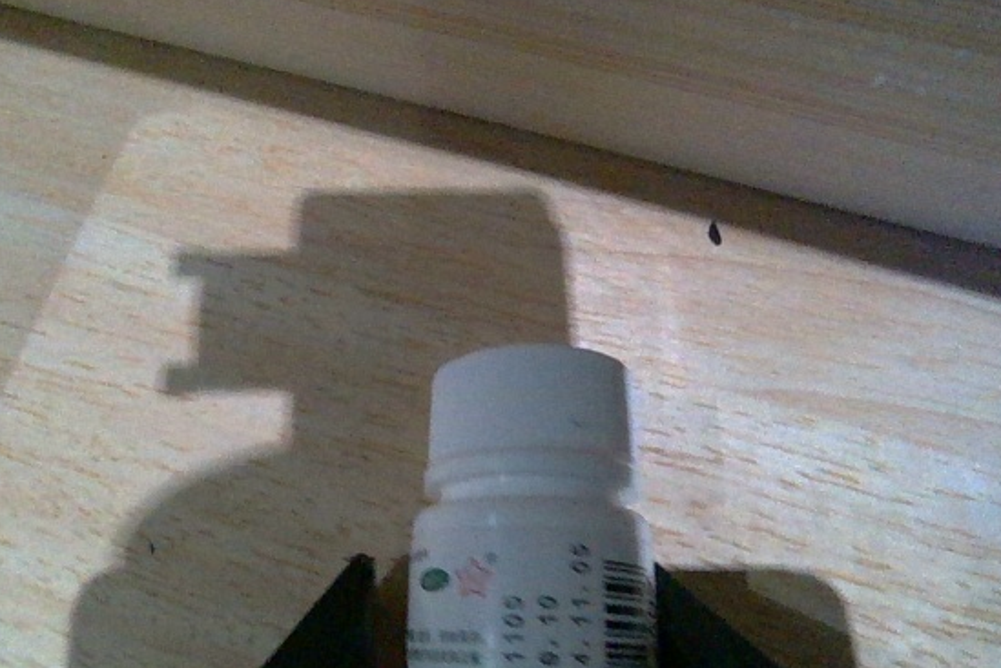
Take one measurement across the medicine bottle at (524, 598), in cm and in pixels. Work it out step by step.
Real size: about 2.9 cm
Edge pixels: (408, 600), (653, 597)
Size in pixels = sqrt((653 - 408)^2 + (600 - 597)^2) = 245 px
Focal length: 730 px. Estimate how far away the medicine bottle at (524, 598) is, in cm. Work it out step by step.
Depth = focal length * real size / size in pixels = 730 * 2.9 / 245 = 8.6 cm
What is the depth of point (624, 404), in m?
0.091
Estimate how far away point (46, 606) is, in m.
0.103
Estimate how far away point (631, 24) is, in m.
0.093
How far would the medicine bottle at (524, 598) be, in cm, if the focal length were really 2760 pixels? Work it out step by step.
Depth = focal length * real size / size in pixels = 2760 * 2.9 / 245 = 32.7 cm
